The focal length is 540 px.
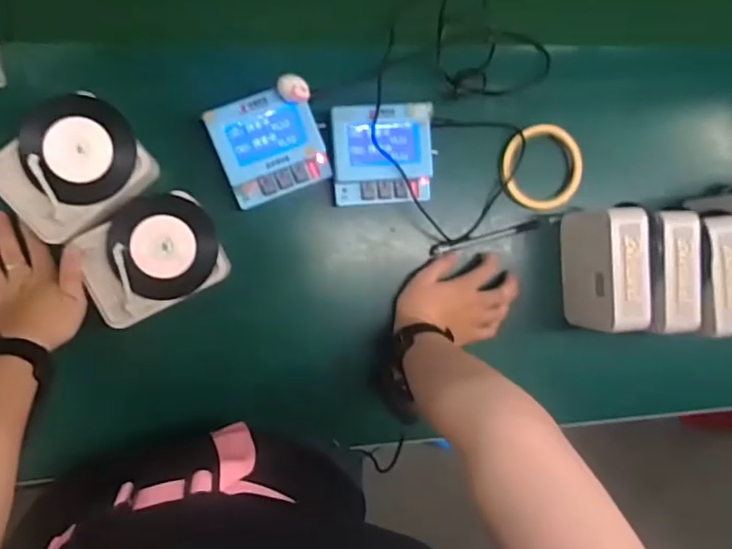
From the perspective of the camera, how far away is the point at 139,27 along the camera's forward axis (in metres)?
0.60

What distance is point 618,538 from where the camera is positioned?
0.987 feet

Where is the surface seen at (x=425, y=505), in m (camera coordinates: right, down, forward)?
(0.064, 0.247, 0.582)

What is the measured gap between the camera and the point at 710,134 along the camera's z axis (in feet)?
2.37

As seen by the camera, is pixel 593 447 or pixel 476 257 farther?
pixel 593 447

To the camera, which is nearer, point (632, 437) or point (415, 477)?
point (415, 477)

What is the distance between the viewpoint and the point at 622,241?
543 millimetres

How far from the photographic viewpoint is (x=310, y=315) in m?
0.63

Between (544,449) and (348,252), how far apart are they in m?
0.33

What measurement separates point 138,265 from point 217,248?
0.245ft

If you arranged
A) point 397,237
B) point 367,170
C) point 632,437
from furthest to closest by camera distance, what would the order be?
point 632,437 > point 397,237 > point 367,170

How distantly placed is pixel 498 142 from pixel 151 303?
418mm

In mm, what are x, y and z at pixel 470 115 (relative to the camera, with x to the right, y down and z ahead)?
(115, -175, 599)

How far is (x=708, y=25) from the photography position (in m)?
0.67

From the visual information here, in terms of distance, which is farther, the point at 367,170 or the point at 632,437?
the point at 632,437

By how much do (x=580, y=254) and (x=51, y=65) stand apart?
0.60 metres

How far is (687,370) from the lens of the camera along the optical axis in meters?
0.95

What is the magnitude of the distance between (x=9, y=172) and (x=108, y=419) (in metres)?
0.28

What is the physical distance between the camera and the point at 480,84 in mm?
595

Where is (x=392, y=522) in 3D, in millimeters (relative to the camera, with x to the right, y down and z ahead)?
(29, 274, 600)

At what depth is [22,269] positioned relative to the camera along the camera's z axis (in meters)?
0.53

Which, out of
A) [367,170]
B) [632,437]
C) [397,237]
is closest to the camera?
[367,170]

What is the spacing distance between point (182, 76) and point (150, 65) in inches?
1.38
